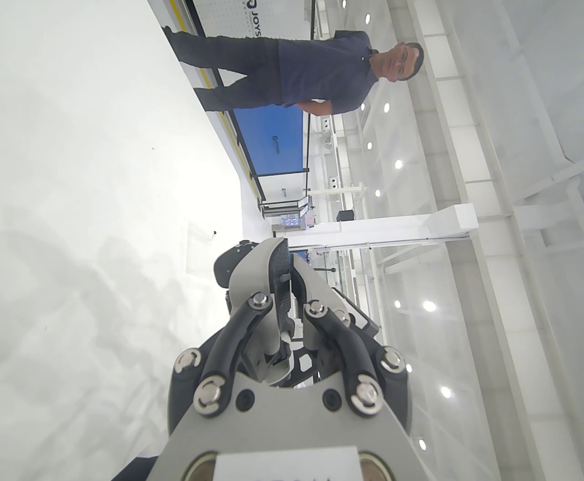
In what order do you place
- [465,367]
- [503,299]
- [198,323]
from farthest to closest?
1. [465,367]
2. [503,299]
3. [198,323]

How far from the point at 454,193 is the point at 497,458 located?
338.8cm

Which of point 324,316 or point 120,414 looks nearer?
point 324,316

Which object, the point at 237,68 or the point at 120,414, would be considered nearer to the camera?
the point at 120,414

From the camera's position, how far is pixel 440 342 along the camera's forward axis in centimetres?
319.8

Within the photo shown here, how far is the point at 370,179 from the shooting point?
16.031ft

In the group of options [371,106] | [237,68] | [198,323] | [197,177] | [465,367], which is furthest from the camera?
[371,106]

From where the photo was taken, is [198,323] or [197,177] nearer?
[198,323]

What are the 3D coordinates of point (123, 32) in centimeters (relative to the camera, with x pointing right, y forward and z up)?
(-19.7, 23.4, 26.5)

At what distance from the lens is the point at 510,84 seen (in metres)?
2.021

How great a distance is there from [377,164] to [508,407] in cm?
458.9

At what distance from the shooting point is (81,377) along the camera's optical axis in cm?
16.2

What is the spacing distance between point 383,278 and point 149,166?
5.182 m

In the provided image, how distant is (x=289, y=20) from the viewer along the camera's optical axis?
1556mm

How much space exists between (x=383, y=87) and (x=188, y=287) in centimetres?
555.4

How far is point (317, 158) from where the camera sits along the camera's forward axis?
500.6cm

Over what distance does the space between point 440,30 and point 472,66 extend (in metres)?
0.887

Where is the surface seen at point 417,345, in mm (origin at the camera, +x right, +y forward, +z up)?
(2328, 3707, -1639)

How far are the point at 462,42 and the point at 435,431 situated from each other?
5671 mm

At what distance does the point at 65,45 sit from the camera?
16.5cm

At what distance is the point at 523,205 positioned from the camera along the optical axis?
2.043 m

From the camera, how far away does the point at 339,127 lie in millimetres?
5328

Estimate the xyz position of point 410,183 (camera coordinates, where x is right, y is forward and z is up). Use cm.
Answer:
(218.5, 367.2, 127.4)
